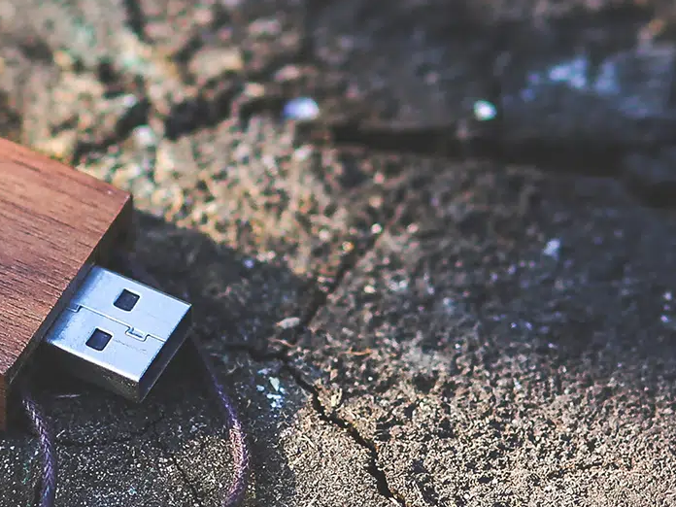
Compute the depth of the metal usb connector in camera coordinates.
21 cm
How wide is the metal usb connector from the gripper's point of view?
1 cm
